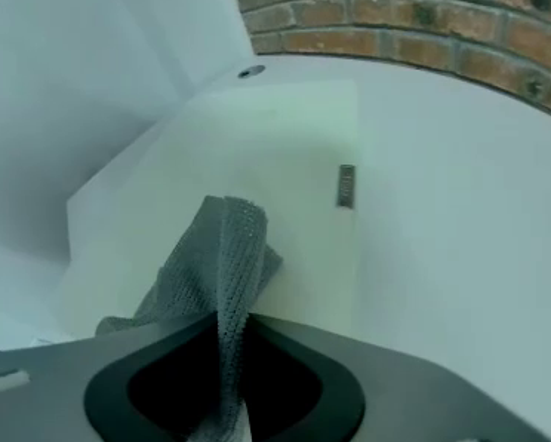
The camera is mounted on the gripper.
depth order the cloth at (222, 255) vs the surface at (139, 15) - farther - The surface at (139, 15).
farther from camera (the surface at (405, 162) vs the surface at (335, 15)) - The surface at (335, 15).
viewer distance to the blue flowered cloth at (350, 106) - Not in this picture.
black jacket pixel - No black jacket in this image.
